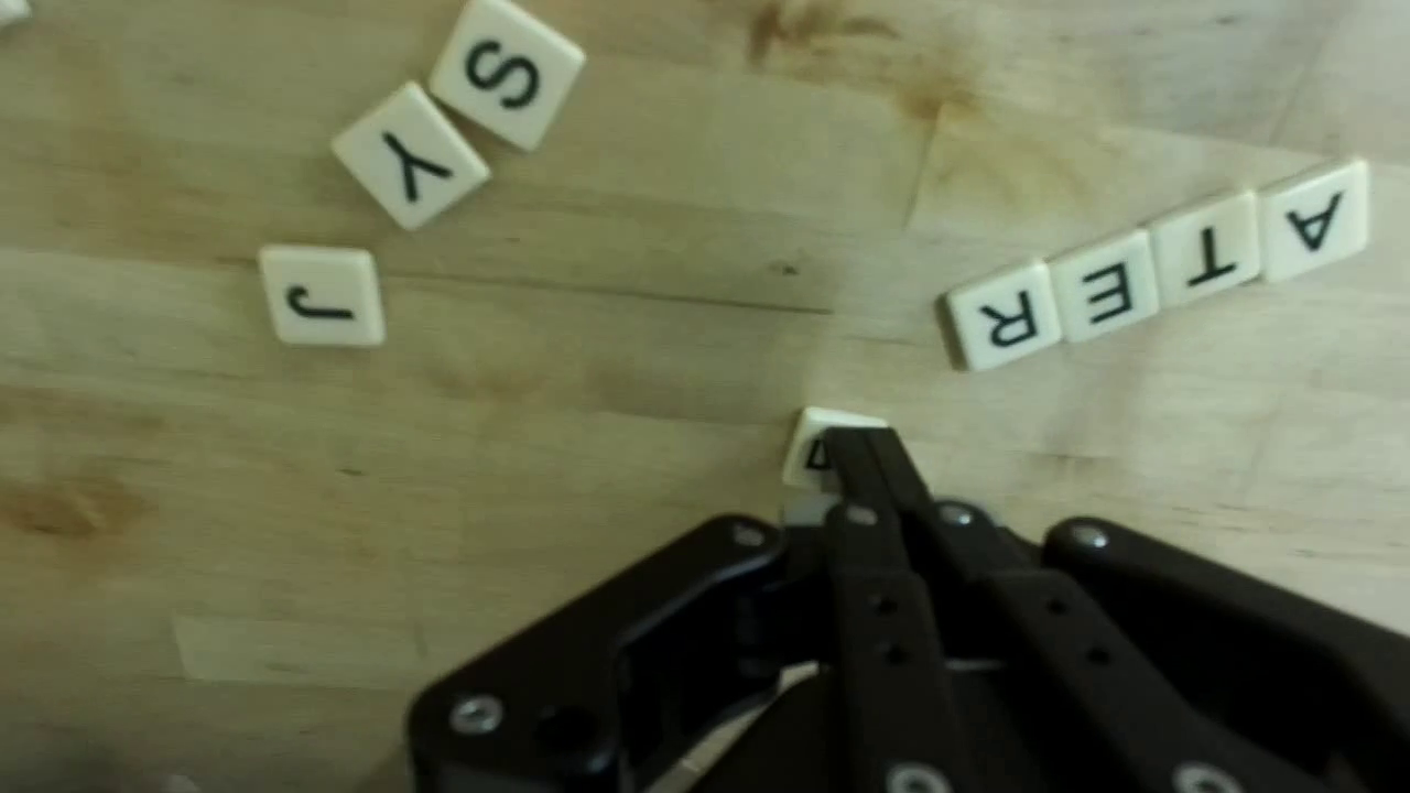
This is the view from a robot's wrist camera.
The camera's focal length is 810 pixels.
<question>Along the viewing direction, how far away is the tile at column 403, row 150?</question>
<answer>Roughly 13 cm.</answer>
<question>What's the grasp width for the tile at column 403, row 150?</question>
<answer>I'd put it at 2 cm.</answer>
